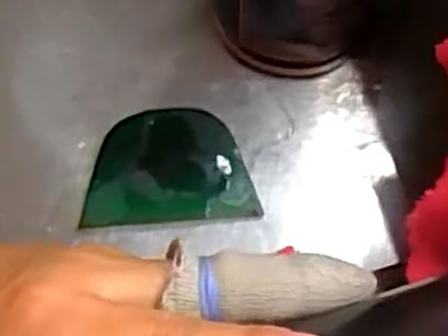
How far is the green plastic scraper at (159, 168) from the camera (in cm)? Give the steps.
Endpoints: (78, 223), (262, 210)
Actual span ≈ 8.8 cm
Span in the image = √((262 - 78)² + (223 - 210)²) = 184 px
Focal length ≈ 820 px
Depth = focal length × actual span / span in the image = 820 × 8.8 / 184 = 39.2 cm
